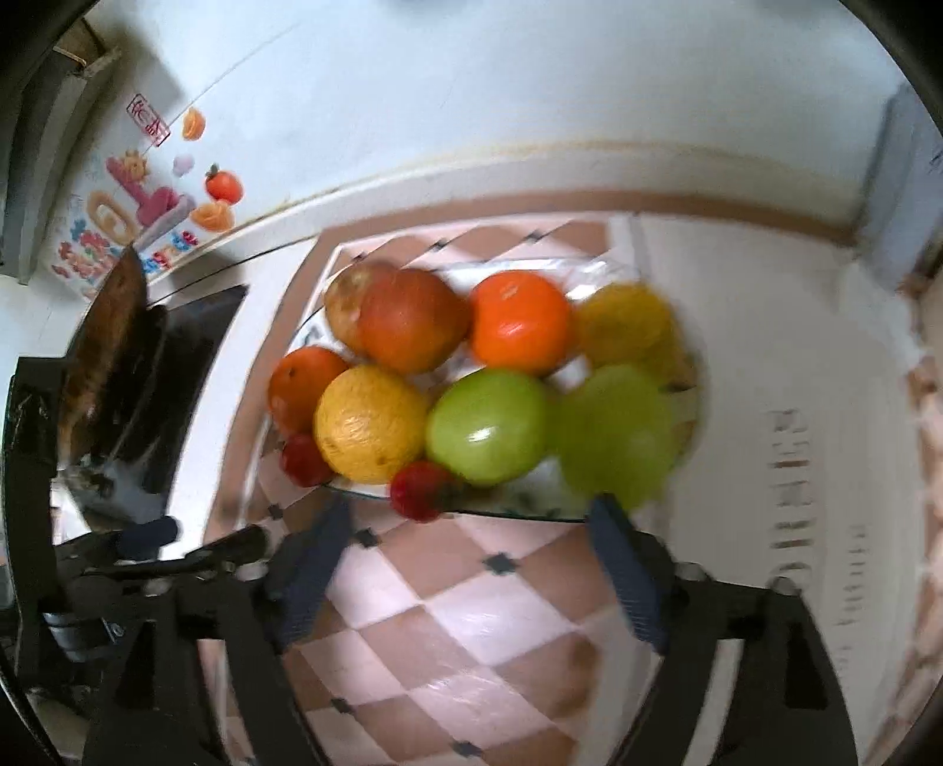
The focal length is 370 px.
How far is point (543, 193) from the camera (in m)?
0.292
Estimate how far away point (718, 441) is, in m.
0.171
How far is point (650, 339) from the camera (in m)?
0.143
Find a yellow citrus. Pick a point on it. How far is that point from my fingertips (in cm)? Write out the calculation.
Where the fingertips would meet: pixel (471, 500), depth ≈ 12.9 cm
Yellow citrus: pixel (368, 432), depth ≈ 16.1 cm
Forward = object depth − fingertip depth = 16.1 − 12.9 = 3.2 cm
Right of the fingertips ≈ -4.7 cm
Down from the fingertips ≈ -2.2 cm
Total distance = √(forward² + right² + down²) = √(3.2² + (-4.7)² + (-2.2)²) = 6.1 cm
